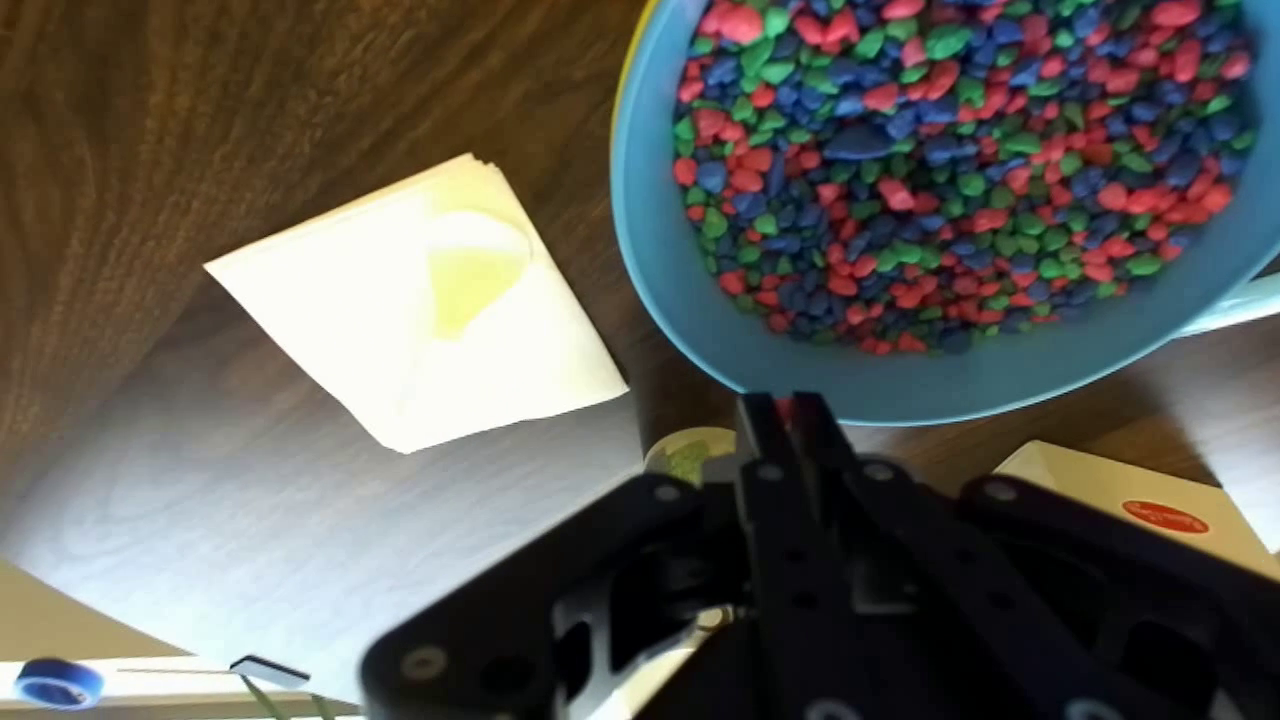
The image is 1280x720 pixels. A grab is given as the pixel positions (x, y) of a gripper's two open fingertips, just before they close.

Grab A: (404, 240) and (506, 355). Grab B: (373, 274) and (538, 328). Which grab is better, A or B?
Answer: B

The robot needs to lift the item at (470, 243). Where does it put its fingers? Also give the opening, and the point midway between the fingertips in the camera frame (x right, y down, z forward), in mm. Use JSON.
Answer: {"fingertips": [[400, 290], [559, 219]], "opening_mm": 73, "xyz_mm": [-64, -40, 277]}

